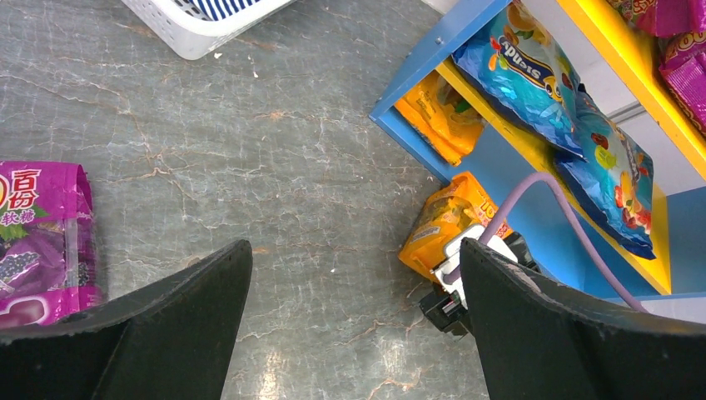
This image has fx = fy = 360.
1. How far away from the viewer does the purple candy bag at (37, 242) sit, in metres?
0.248 m
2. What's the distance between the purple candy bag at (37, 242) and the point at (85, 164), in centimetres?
10.2 cm
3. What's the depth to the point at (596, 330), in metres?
0.063 m
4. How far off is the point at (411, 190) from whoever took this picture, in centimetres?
51.9 cm
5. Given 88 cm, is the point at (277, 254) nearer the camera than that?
yes
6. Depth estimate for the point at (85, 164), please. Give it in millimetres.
325 mm
